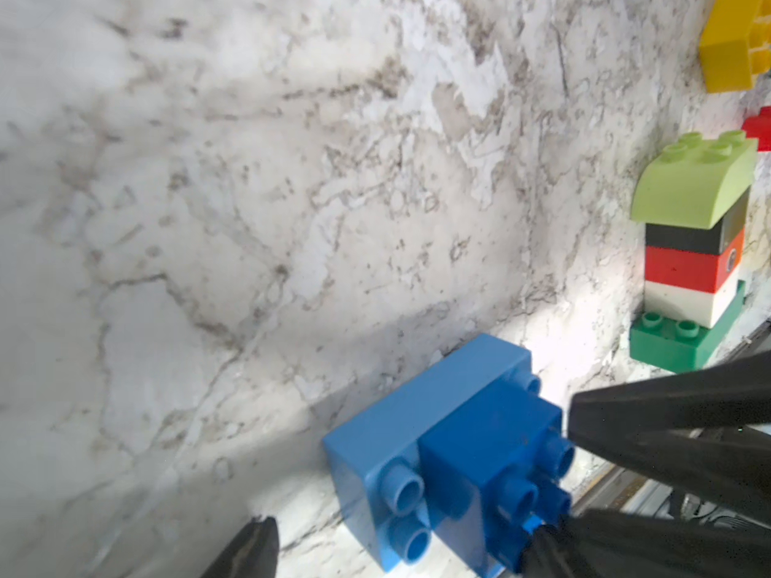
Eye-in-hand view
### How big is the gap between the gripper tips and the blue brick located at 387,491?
about 0.012 m

